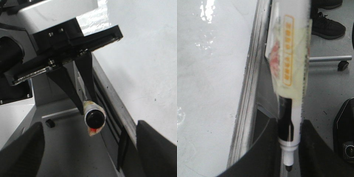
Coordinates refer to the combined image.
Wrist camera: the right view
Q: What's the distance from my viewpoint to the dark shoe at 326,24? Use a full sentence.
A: The dark shoe at 326,24 has a depth from the camera of 120.8 cm.
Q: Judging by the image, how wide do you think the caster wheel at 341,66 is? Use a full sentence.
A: The caster wheel at 341,66 is roughly 5.6 cm across.
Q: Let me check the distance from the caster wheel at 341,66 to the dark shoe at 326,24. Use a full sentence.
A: Taking depth into account, the caster wheel at 341,66 and the dark shoe at 326,24 are 31.2 cm apart.
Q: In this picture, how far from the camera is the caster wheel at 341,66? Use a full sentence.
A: Measured from the camera, the caster wheel at 341,66 is 110.6 cm away.
